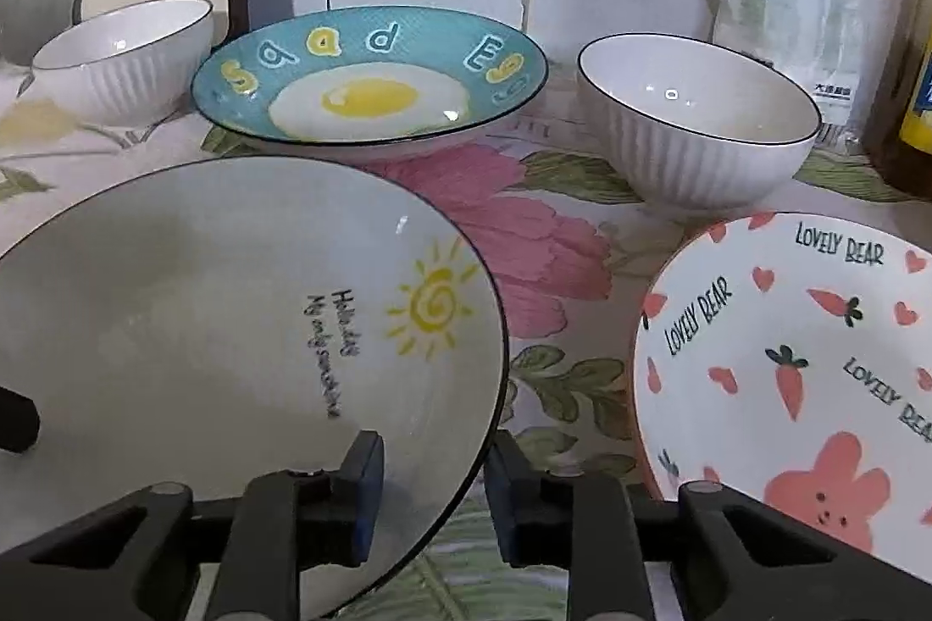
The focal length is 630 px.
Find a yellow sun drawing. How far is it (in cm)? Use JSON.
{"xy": [424, 324], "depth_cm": 18.2}
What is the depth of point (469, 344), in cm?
16.5
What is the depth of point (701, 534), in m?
0.07
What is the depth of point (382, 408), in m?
0.17
